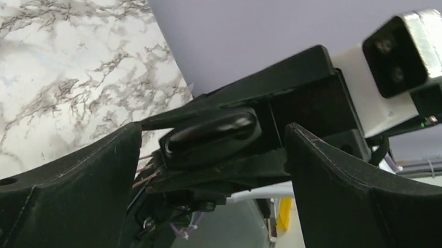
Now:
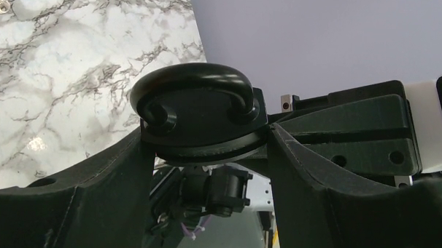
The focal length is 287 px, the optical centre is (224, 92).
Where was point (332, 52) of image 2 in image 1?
[295, 32]
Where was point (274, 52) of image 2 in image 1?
[240, 40]
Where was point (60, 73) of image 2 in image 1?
[11, 97]
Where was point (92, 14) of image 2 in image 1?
[38, 32]
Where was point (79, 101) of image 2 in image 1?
[36, 121]
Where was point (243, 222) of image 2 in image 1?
[240, 213]
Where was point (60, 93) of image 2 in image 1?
[13, 116]
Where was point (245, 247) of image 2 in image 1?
[246, 238]
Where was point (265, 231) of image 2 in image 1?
[267, 219]
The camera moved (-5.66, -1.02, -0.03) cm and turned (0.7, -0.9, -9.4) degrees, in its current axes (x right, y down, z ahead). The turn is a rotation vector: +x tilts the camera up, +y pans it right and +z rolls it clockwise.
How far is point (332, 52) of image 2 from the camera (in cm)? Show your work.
In image 1: (295, 32)
Lens distortion: small
Corrected for the turn = (295, 32) rotated by (-0.7, 0.9, 9.4) degrees = (308, 48)
Parallax in x = 308 - 332 = -24 px
Pixels from centre = 308 - 224 = 84 px
Depth = (focal length · move right - pixels from centre · move ahead) / parallax = (287 · (-5.66) - 84 · (-0.03)) / (-24) = (-1624.42 - (-2.52)) / (-24) = -1621.9 / (-24) = 67.6 cm
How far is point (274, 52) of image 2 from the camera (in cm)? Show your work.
In image 1: (240, 40)
Lens distortion: small
Corrected for the turn = (240, 40) rotated by (-0.7, 0.9, 9.4) degrees = (252, 47)
Parallax in x = 252 - 274 = -22 px
Pixels from centre = 252 - 224 = 28 px
Depth = (focal length · move right - pixels from centre · move ahead) / parallax = (287 · (-5.66) - 28 · (-0.03)) / (-22) = (-1624.42 - (-0.84)) / (-22) = -1623.58 / (-22) = 73.8 cm
